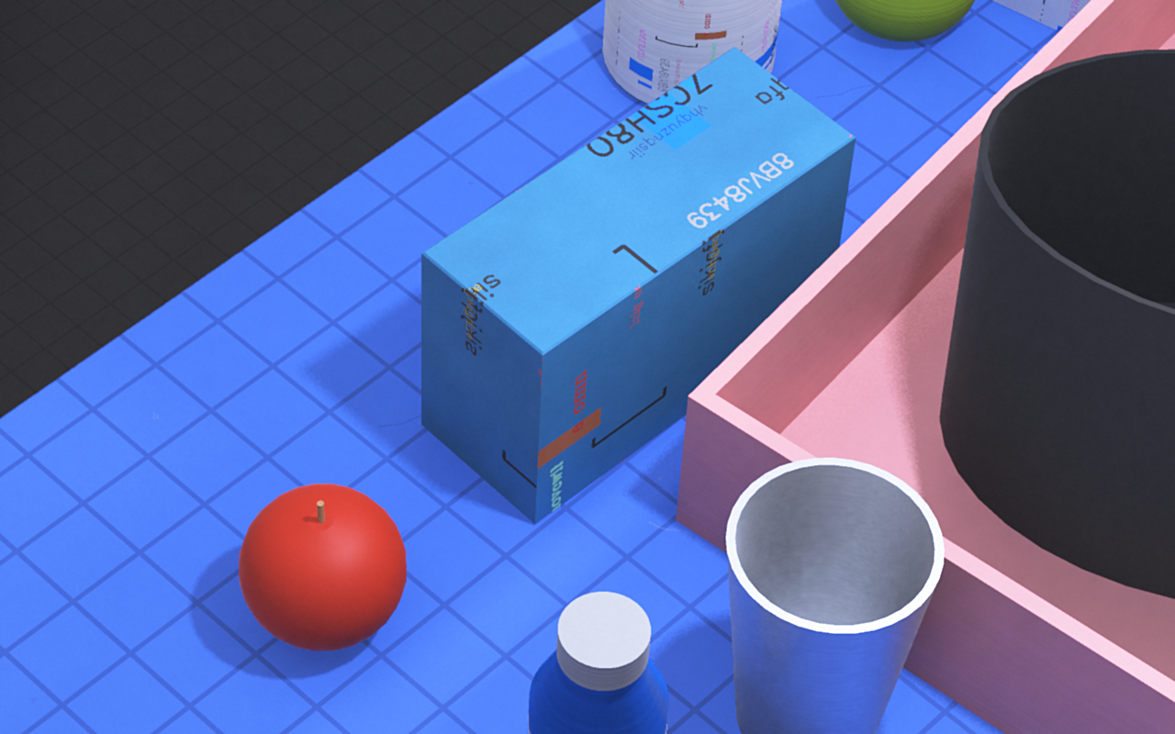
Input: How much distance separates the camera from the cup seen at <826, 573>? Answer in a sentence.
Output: Its depth is about 1.155 m.
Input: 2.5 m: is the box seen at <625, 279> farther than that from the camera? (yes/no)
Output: No
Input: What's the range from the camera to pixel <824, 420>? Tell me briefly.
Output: Depth: 1.260 m.
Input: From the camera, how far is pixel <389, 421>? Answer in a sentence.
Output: That's 1.254 m.
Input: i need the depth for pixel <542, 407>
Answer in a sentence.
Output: That's 1.171 m.
